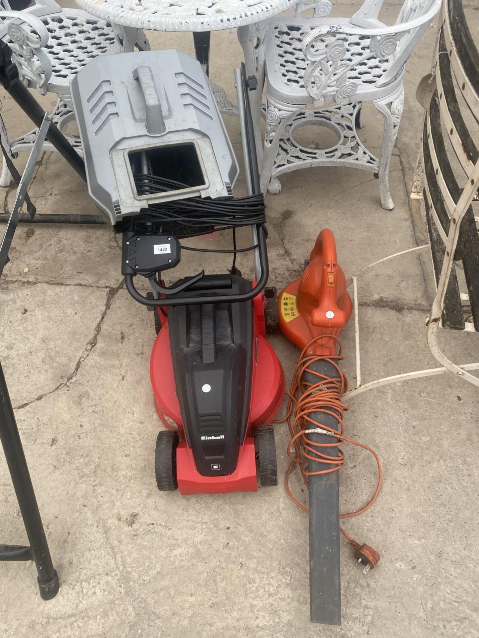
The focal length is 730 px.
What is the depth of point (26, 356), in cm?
203.5
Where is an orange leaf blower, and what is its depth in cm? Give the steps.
Position in the image: (319, 420)
Edges: (319, 235), (329, 621)
Span in pixels = √((329 - 319)² + (621 - 235)²) = 386 px
Actual span ≈ 93.8 cm
Depth = focal length × actual span / span in pixels = 730 × 93.8 / 386 = 177.4 cm
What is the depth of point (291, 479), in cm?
179.4
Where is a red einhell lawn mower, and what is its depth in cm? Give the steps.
Position in the image: (196, 312)
Edges: (142, 53), (238, 490)
Span in pixels = √((238 - 142)² + (490 - 53)²) = 447 px
Actual span ≈ 101.2 cm
Depth = focal length × actual span / span in pixels = 730 × 101.2 / 447 = 165.3 cm
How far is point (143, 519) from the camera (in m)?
1.738
